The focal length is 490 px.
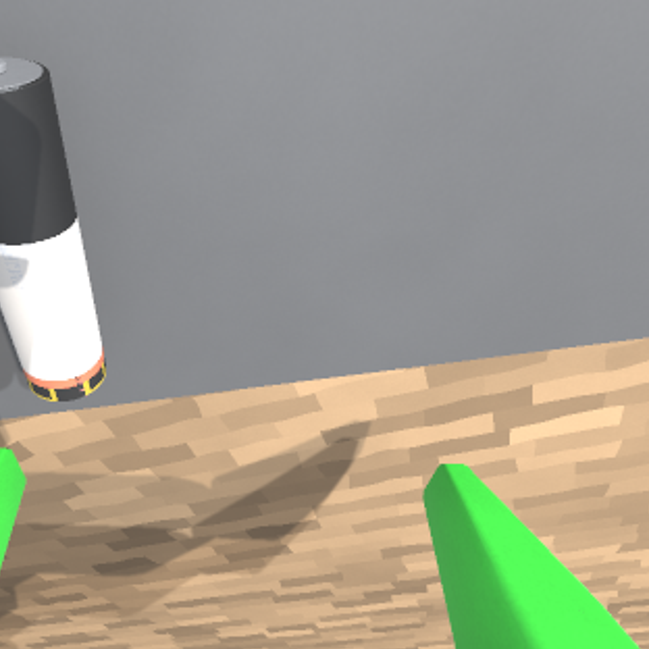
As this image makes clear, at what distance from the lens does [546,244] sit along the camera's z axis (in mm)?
116

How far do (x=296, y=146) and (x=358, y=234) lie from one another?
0.075ft

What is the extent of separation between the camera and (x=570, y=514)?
199 mm

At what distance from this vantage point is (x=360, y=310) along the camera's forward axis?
120 millimetres

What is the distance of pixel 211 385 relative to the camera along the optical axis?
130 mm

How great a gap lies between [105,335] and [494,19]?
0.097 m

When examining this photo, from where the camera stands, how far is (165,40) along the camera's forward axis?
0.257 feet

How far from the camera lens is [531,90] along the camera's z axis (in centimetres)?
9.4

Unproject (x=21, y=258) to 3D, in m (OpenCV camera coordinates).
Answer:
(-0.053, -0.012, 0.078)

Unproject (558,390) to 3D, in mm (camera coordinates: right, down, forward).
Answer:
(61, 19, 149)

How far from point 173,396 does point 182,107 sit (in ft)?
0.249

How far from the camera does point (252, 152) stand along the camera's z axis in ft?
0.302

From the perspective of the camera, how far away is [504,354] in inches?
5.37

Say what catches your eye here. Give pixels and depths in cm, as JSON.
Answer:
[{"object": "battery", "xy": [21, 213], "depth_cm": 7.4}]
